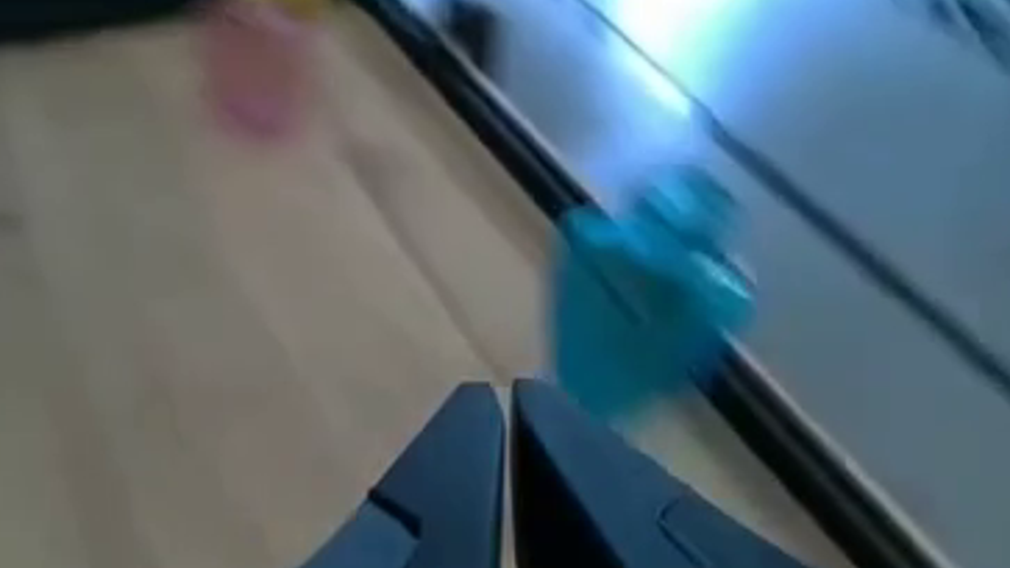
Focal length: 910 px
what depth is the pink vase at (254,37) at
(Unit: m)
About 0.554 metres
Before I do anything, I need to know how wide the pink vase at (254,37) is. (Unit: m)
About 0.067 metres
